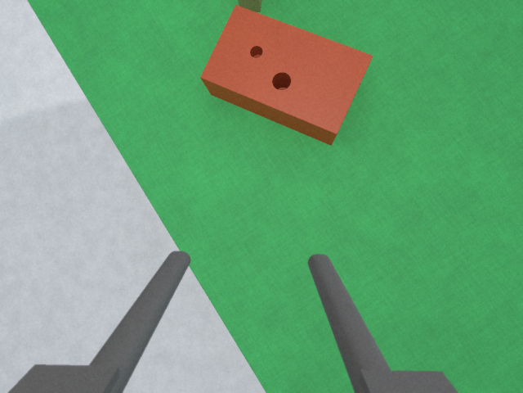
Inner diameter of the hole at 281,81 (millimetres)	22
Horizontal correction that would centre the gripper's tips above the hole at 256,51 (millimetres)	221
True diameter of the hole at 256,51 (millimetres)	15
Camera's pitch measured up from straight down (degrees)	8
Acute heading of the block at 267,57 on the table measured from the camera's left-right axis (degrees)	25
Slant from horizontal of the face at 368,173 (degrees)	0
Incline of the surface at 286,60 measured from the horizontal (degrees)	0
